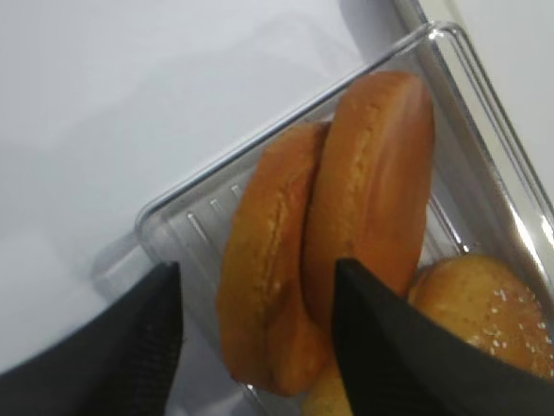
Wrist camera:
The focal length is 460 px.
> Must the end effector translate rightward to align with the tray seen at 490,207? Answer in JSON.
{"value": true}
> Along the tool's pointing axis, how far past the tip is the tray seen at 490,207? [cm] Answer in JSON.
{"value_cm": 8.7}
